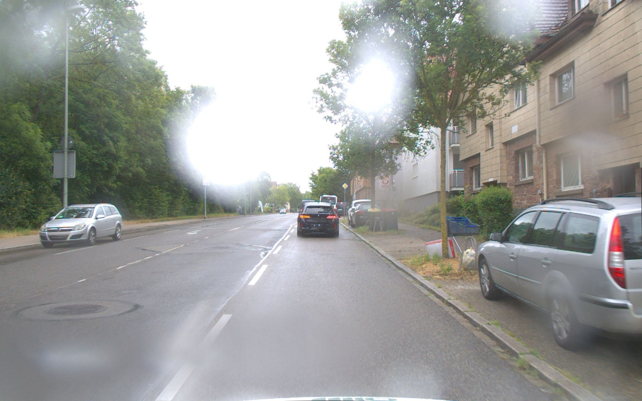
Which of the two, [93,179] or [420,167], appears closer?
[93,179]

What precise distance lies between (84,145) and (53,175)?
115 inches

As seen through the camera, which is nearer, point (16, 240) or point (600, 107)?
point (600, 107)

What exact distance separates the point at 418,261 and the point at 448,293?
3.93m

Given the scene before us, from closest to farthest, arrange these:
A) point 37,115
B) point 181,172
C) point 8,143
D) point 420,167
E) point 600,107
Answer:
point 600,107 < point 8,143 < point 37,115 < point 420,167 < point 181,172

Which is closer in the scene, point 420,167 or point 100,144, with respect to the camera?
point 100,144

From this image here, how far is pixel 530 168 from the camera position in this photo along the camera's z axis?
71.3 ft

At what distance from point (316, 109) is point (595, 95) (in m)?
16.8

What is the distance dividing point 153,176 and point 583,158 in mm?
37965

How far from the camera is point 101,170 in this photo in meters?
34.2

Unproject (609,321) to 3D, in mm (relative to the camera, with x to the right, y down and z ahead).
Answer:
(2532, 1063, 4835)

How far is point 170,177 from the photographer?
165 ft

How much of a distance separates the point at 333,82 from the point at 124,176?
2136 cm

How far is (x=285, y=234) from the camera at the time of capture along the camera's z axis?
2536 cm

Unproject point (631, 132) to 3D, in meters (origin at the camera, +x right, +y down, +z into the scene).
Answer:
(7.80, -1.59, 13.80)

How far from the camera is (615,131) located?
14.5 metres

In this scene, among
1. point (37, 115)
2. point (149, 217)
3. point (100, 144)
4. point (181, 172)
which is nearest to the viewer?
point (37, 115)

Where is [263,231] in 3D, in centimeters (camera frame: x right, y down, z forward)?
(-328, 170, 2816)

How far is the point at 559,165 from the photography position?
18316mm

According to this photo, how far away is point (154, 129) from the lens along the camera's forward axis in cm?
4106

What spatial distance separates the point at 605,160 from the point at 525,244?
974 centimetres

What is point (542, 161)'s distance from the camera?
19452 mm

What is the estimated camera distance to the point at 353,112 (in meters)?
28.0
